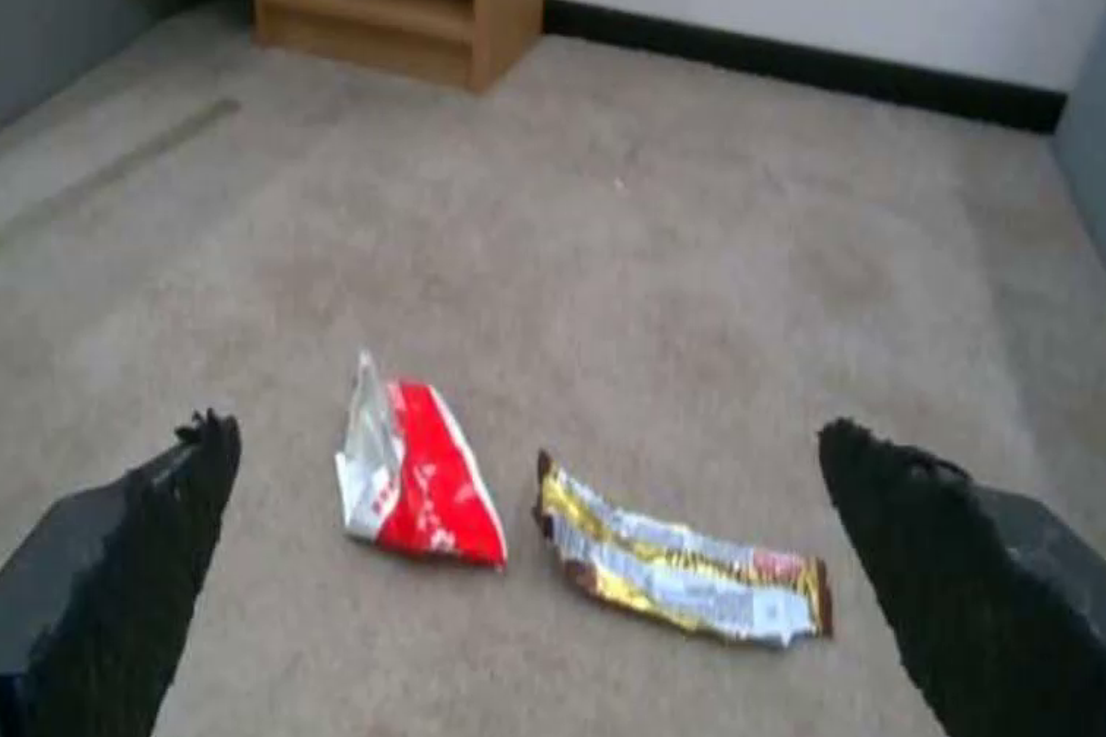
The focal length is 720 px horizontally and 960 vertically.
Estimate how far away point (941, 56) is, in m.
1.090
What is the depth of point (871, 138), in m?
1.039
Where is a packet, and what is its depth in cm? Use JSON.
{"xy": [423, 480], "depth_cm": 48.1}
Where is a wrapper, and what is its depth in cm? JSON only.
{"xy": [679, 572], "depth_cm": 46.7}
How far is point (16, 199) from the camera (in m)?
0.777
